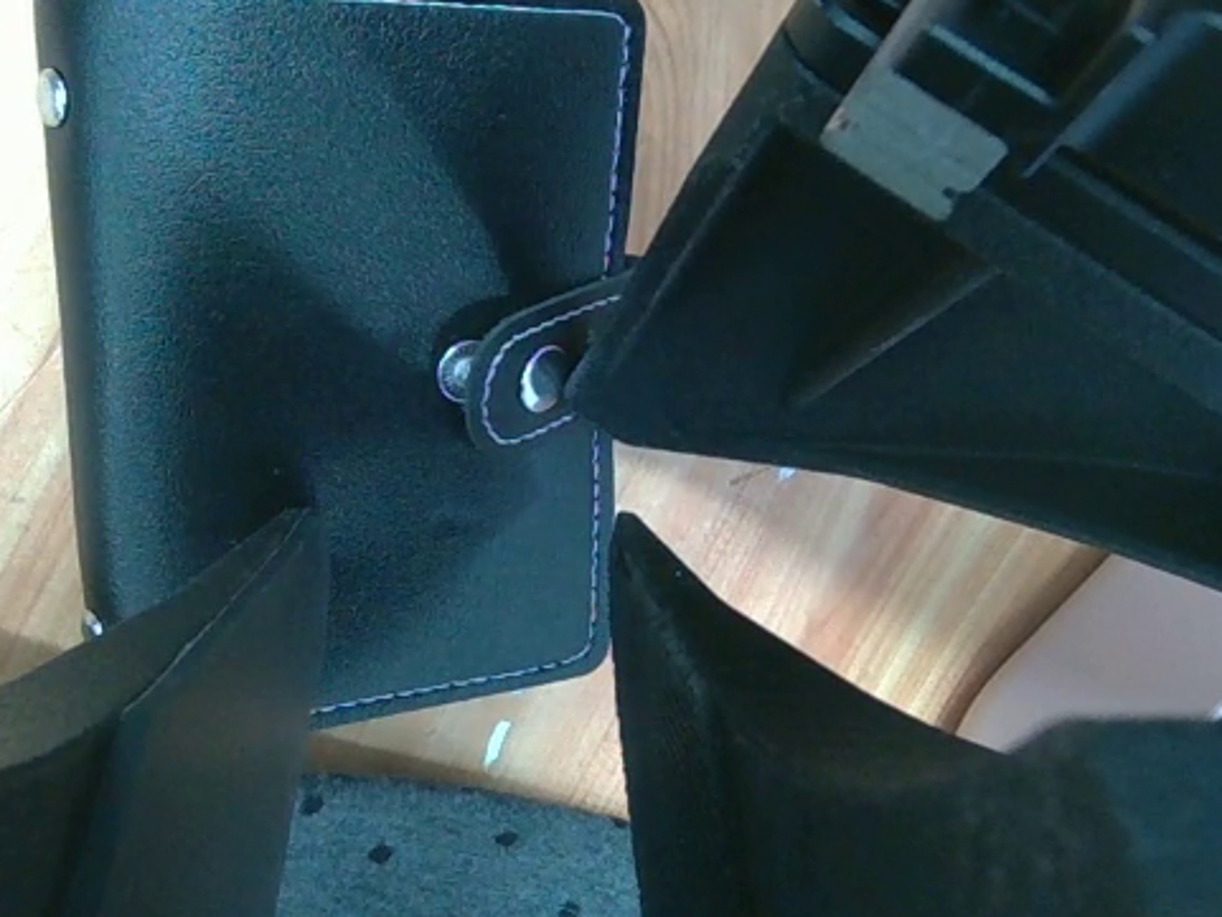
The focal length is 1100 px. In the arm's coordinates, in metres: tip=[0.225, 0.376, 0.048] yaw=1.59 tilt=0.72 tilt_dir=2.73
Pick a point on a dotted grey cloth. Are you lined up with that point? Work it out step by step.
Dotted grey cloth: at (461, 887)
Where the gripper would land if lowered straight down: (433, 509)
Offset right in the image ≈ 0.008 m
Offset up in the image ≈ -0.075 m
Image right, in the arm's axes = (cos(yaw), sin(yaw)) = (cos(1.59), sin(1.59)) = (-0.019, 1.000)
Image up, in the arm's axes = (-sin(yaw), cos(yaw)) = (-1.000, -0.019)
Move = offset right × image right + offset up × image up = 0.008 × (-0.019, 1.000) + (-0.075) × (-1.000, -0.019) = (0.075, 0.009) m
Target = tip + move = (0.225, 0.376) + (0.075, 0.009) = (0.300, 0.385) m
Distance to move = √(0.075² + 0.009²) = 0.076 m
Lined up (within 0.02 m)? 0.076 ≥ 0.02, so no
